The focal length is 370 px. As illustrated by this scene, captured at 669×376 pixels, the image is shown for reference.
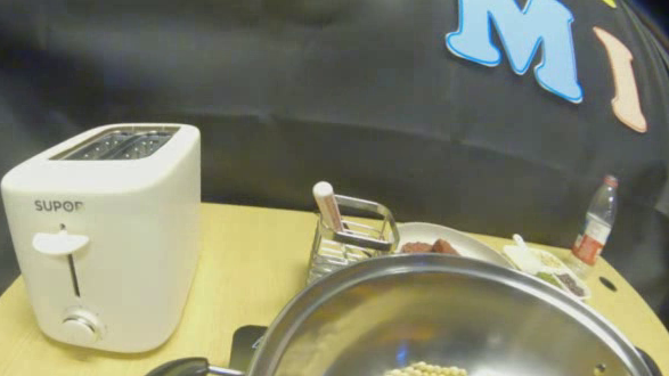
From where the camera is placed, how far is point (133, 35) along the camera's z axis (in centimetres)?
46.3

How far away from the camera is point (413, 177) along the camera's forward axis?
0.654 metres

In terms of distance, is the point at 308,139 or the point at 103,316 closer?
the point at 103,316

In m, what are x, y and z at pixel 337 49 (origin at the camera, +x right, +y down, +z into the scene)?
(0.025, -0.253, 0.557)

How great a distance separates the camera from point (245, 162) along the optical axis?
1.923ft

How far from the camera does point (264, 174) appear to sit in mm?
600

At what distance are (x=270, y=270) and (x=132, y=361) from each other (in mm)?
218

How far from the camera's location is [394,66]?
0.586m

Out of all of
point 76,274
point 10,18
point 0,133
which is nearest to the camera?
point 76,274

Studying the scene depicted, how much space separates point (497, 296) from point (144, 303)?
0.908 feet

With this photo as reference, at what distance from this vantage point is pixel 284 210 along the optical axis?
0.624 m

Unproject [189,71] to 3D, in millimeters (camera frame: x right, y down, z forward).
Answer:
(-202, -215, 511)

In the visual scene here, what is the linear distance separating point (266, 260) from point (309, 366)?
0.291 meters

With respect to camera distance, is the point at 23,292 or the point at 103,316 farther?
the point at 23,292

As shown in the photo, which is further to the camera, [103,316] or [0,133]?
[0,133]

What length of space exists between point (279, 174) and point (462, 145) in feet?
1.127

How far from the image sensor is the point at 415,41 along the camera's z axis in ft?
1.902

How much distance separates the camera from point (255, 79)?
54.3cm

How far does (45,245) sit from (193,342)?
0.182m

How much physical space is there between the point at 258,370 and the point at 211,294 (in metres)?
0.272

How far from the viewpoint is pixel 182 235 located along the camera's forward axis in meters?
0.308

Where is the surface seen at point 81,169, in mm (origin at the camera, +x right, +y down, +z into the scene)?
(-174, -24, 213)

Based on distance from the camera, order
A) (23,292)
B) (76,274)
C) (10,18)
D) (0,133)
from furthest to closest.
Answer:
(0,133), (10,18), (23,292), (76,274)
